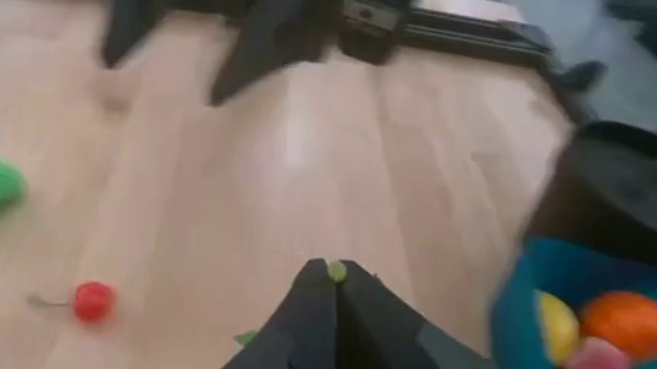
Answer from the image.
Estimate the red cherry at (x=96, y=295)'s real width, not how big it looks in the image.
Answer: approximately 22 mm
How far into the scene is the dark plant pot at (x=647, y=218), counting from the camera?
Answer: approximately 320 mm
